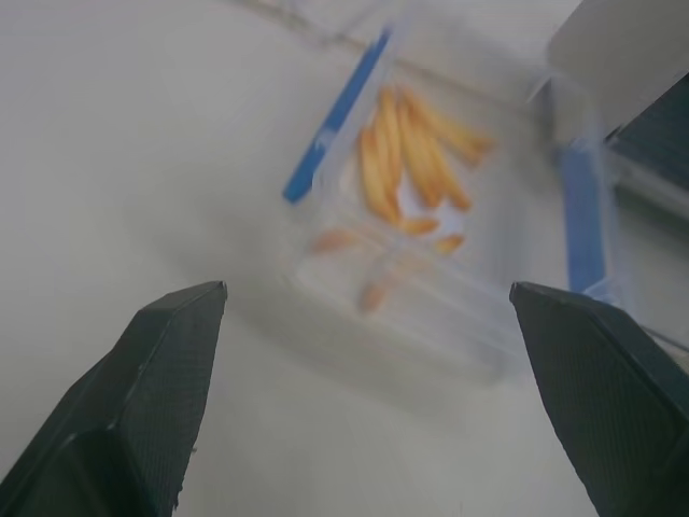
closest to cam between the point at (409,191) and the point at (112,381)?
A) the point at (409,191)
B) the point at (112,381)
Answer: B)
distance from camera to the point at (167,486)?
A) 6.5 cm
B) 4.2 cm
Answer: A)
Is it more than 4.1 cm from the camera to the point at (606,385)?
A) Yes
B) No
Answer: A)
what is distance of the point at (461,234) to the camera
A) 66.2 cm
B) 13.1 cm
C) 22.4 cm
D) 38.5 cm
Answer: C)
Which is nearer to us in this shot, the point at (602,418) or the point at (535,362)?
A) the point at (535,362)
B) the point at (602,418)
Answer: B)
